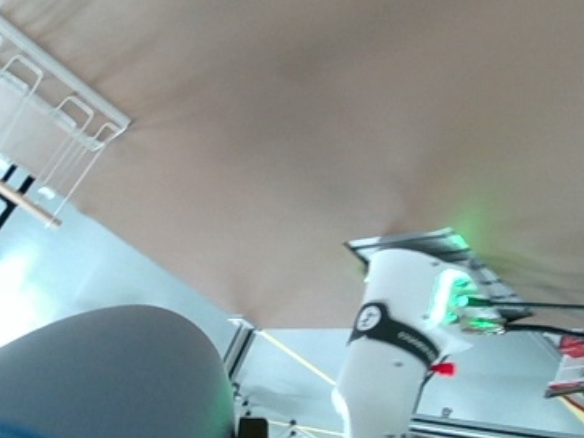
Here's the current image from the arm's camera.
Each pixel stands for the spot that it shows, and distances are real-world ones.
The vector from the spot at pixel column 211, row 61 to the spot at pixel column 354, row 268 has a length of 0.443 m.
The spot at pixel column 477, row 316 has a depth from the camera of 0.873 m.
Out of the spot at pixel column 528, row 152 and the spot at pixel column 403, row 384, closest to the camera is the spot at pixel column 528, row 152.
Checking the spot at pixel column 354, row 268 against the spot at pixel column 73, row 66, the one with less depth is the spot at pixel column 73, row 66.
The distance between the lens and the spot at pixel column 87, row 385 is 0.112 m.
The spot at pixel column 211, row 61 is at a depth of 0.725 m.
